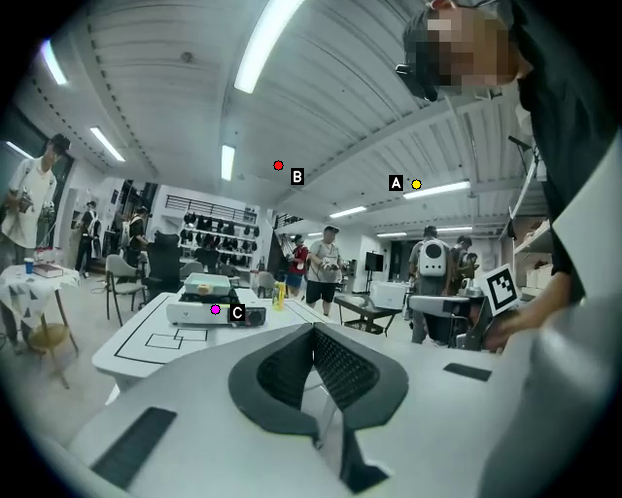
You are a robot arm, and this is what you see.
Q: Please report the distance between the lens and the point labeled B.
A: The depth is 9 feet.
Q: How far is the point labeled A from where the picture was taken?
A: The depth is 8 feet.
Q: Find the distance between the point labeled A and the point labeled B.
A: About 9 feet apart.
